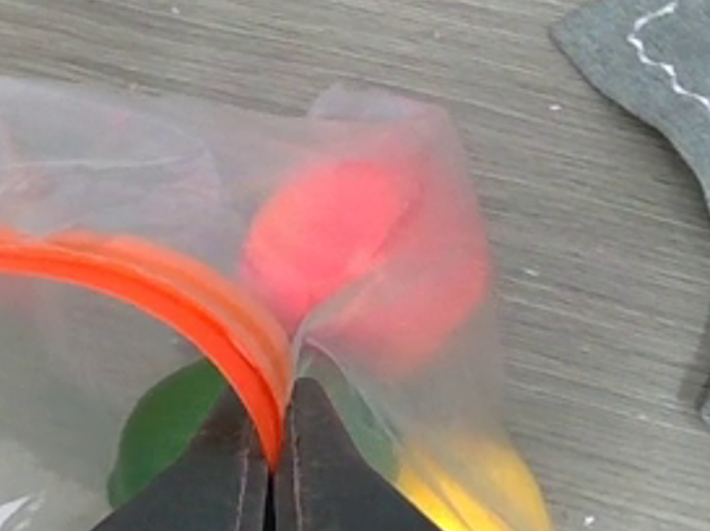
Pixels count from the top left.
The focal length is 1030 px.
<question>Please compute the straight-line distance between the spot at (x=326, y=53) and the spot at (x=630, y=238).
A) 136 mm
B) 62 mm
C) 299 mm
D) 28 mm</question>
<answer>A)</answer>
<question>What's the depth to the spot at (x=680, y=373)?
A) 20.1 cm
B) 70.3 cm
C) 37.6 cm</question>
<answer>C)</answer>
